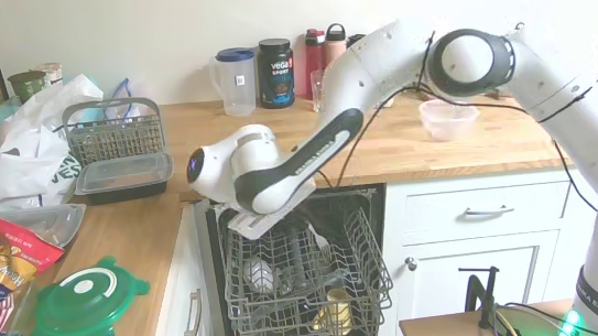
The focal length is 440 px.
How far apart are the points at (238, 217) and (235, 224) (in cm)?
1.6
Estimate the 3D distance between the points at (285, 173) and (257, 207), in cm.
7.8
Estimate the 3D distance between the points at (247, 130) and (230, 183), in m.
0.104
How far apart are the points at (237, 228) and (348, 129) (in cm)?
38.2
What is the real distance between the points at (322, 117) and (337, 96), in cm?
4.2
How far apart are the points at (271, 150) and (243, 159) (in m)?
0.052
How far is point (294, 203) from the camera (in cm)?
93.5
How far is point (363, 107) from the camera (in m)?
0.703
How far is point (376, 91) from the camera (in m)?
0.694
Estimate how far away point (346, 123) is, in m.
0.688
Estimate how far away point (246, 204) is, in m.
0.735
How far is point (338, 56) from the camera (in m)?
0.725
